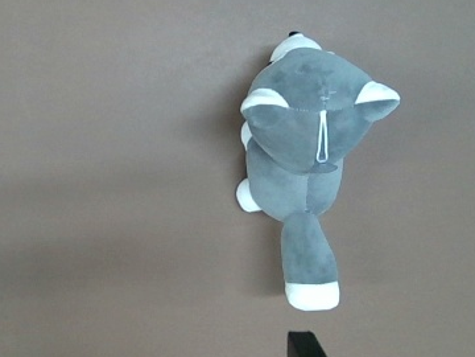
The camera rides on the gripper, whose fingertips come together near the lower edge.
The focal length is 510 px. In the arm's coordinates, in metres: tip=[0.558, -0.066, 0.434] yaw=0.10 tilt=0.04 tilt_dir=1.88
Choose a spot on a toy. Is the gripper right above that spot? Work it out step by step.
Toy: at (309, 106)
Where the gripper would land: (161, 174)
Gap right in the picture ≈ 0.132 m
Gap up in the picture ≈ 0.076 m
Picture right, in the arm's axes = (cos(yaw), sin(yaw)) = (cos(0.10), sin(0.10)) = (0.995, 0.100)
Picture up, in the arm's axes = (-sin(yaw), cos(yaw)) = (-0.100, 0.995)
Move = gap right × picture right + gap up × picture up = 0.132 × (0.995, 0.100) + 0.076 × (-0.100, 0.995) = (0.124, 0.089) m
Target = tip + move = (0.558, -0.066) + (0.124, 0.089) = (0.682, 0.023) m
Length of the move = √(0.124² + 0.089²) = 0.153 m
Lined up (within 0.02 m)? 0.153 ≥ 0.02, so no
